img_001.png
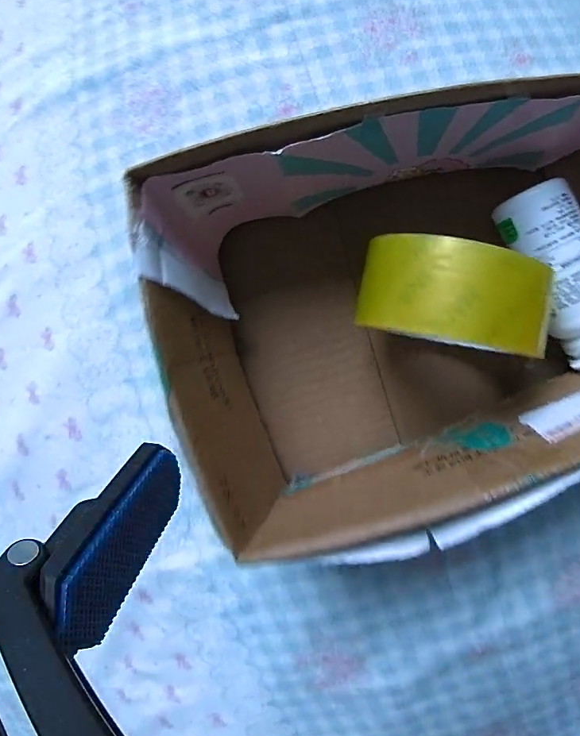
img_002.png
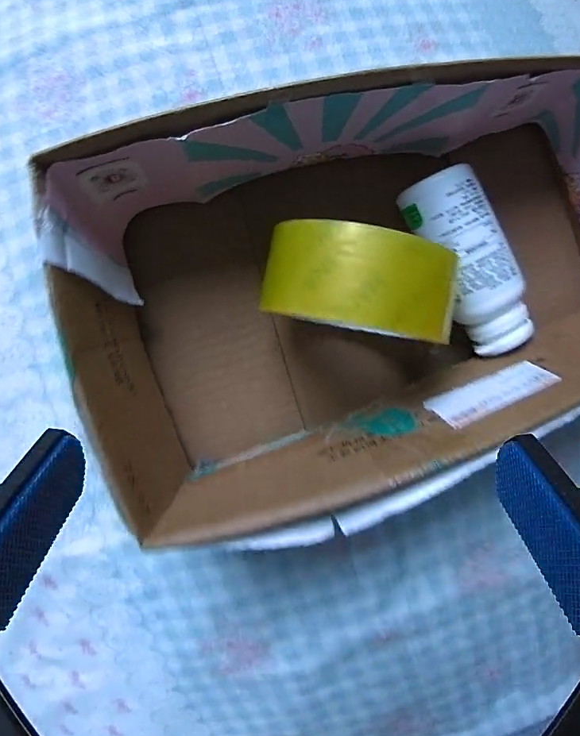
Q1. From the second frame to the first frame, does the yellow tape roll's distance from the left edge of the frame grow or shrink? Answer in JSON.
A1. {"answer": "grow"}

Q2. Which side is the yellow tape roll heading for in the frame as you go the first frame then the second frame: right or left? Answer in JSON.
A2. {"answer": "left"}

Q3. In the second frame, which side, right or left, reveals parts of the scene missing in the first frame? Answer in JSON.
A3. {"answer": "right"}

